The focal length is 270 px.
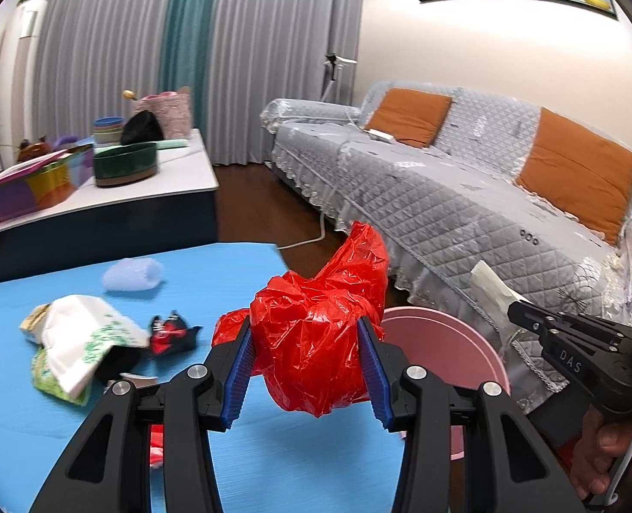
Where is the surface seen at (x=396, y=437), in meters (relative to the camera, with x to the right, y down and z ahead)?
(0.073, 0.162, 0.188)

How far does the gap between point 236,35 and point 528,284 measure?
236.4cm

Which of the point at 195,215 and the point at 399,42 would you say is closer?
the point at 195,215

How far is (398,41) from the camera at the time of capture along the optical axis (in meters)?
1.458

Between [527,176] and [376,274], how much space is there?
1.055 m

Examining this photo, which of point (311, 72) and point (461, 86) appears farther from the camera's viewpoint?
point (311, 72)

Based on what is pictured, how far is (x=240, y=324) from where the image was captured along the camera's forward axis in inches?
4.36

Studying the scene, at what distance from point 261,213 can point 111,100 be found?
1633 millimetres

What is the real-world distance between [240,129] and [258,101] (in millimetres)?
287

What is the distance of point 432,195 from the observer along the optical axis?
0.628 metres

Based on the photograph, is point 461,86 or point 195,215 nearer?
point 195,215

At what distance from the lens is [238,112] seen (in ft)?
6.172

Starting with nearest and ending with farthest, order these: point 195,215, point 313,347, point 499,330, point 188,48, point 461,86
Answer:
point 313,347 < point 499,330 < point 195,215 < point 461,86 < point 188,48

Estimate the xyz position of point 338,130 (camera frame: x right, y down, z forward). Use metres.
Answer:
(0.132, -0.719, 1.385)

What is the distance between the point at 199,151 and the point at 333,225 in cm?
66.9

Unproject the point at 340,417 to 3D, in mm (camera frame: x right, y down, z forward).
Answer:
(23, 144, 205)

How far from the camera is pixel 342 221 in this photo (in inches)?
40.44

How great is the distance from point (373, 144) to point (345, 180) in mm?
228

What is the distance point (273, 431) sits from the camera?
0.187m

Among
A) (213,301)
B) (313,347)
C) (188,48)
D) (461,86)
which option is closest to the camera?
(313,347)

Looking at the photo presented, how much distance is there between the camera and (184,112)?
744mm

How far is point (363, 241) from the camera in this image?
17.1 cm

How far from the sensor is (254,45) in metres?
1.608
